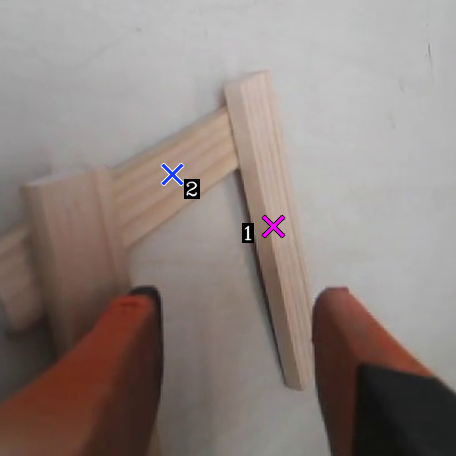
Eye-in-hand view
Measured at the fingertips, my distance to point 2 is five centimetres.
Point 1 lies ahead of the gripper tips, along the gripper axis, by seven centimetres.
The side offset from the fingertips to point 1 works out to one centimetre right.
